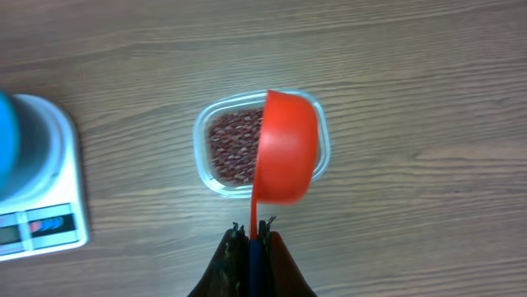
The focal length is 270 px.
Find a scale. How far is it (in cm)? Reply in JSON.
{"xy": [43, 207], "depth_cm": 35.8}
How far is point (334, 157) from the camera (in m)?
0.384
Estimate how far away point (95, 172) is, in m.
0.383
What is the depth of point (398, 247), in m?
0.374
